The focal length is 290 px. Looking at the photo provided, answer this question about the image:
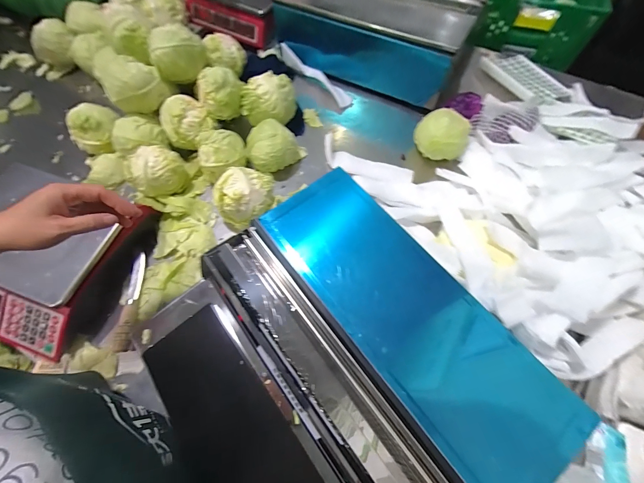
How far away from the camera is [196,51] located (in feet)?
2.188

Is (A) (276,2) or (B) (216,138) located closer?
(B) (216,138)

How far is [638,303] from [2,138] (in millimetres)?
1441

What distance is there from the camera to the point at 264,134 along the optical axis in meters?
0.624

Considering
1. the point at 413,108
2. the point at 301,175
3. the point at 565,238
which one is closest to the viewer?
the point at 565,238

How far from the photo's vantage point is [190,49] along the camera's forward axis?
0.654 meters

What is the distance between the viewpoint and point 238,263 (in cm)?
42.9

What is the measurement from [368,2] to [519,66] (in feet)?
1.545

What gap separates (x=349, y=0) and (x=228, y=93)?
0.419 metres

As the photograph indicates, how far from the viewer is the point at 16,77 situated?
831 millimetres

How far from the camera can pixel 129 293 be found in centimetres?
55.7

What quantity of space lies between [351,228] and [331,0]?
1.998ft

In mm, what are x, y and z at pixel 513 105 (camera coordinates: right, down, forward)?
(436, -310, 657)

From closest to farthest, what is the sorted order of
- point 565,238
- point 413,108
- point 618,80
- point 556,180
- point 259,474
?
1. point 259,474
2. point 565,238
3. point 556,180
4. point 413,108
5. point 618,80

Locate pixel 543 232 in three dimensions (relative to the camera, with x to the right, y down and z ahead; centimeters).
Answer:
(37.8, -1.6, 49.2)

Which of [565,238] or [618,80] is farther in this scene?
[618,80]

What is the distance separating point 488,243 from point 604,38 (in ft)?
3.383

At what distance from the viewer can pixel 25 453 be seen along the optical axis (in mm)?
193

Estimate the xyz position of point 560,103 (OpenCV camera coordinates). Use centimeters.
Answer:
(61.3, -35.6, 74.3)

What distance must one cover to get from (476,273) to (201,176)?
2.090ft

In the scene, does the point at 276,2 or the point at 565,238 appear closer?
the point at 565,238

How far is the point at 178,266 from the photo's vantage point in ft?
1.946

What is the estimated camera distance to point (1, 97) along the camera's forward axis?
2.696ft
